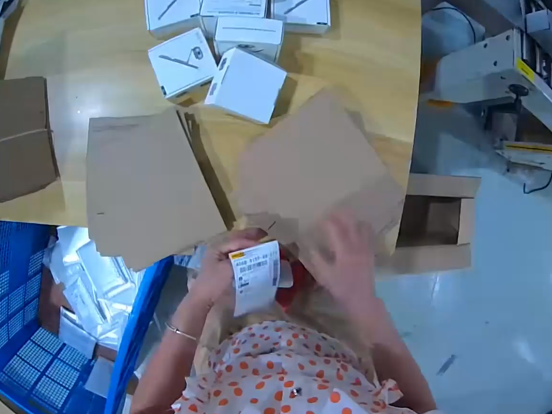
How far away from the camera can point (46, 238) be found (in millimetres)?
1065

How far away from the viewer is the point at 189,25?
48.5 cm

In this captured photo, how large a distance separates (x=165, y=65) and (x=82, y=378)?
1463 mm

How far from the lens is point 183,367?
36.2cm

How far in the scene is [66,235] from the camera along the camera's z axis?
1034mm

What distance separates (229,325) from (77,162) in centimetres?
43.5

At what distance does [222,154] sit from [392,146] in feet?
1.006

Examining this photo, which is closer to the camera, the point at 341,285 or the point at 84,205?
the point at 341,285

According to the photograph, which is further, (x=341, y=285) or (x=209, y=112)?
(x=209, y=112)

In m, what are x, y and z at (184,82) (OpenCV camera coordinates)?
(-0.146, -0.206, 0.433)

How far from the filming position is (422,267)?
3.723 feet

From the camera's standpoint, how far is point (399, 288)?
115.2 centimetres

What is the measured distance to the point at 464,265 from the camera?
1189 millimetres

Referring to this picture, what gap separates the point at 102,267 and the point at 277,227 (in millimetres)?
911

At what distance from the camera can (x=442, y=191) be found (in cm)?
108.9

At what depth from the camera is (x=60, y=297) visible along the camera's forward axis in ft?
3.645

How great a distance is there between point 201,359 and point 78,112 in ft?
1.772

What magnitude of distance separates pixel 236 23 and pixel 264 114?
0.510 ft

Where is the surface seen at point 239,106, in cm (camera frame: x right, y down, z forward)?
(-5.7, -16.0, 44.7)

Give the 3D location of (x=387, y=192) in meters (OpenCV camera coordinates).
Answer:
(0.196, -0.030, 0.495)
